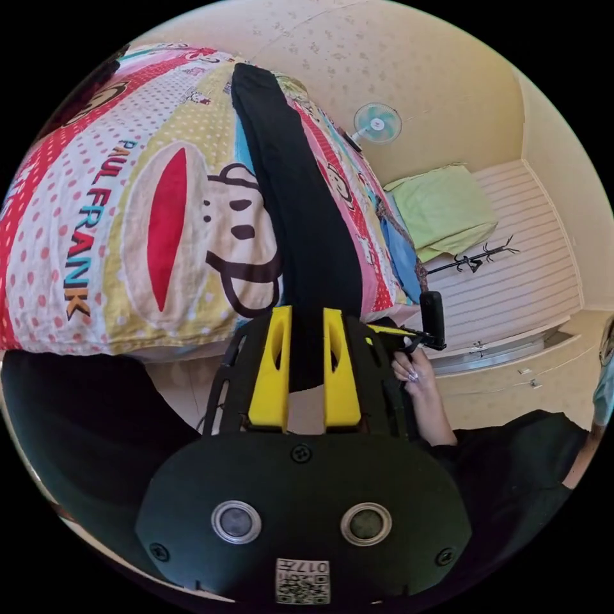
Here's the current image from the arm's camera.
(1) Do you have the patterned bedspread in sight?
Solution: Yes
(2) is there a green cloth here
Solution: Yes
